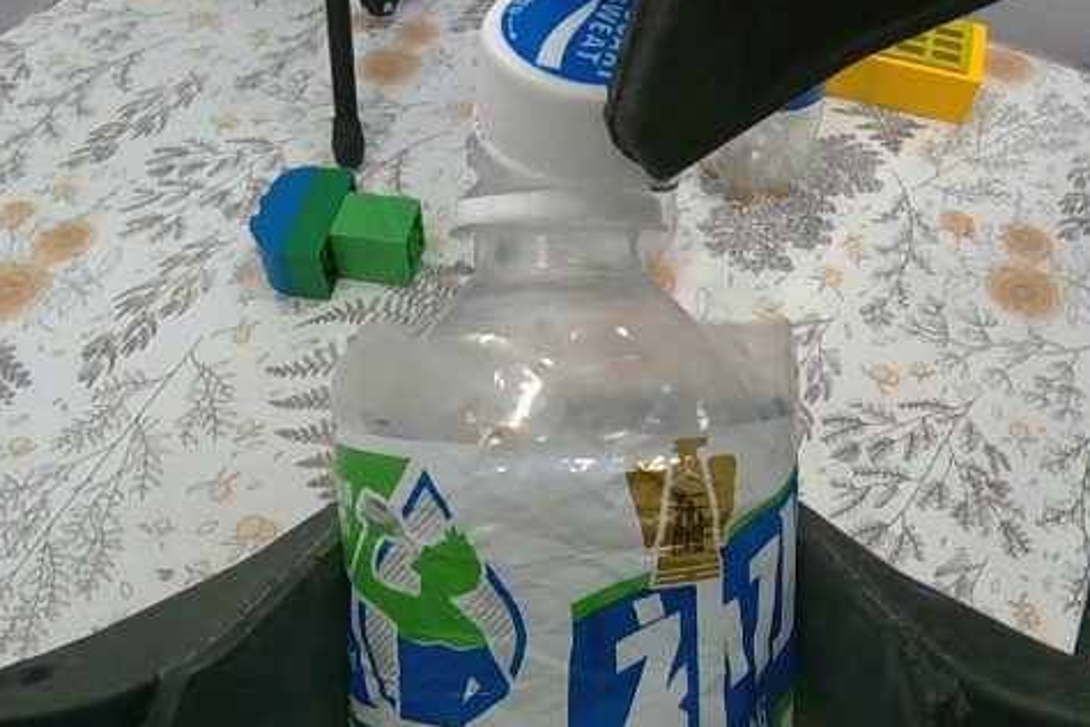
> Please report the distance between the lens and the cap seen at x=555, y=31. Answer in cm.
The depth is 11.5 centimetres.
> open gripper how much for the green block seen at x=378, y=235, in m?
Maybe 0.046 metres.
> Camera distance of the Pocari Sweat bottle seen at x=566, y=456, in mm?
That's 104 millimetres.
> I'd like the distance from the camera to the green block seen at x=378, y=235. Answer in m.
Around 0.442 metres.
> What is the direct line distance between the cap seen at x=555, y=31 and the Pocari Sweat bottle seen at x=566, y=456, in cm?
5.5 centimetres
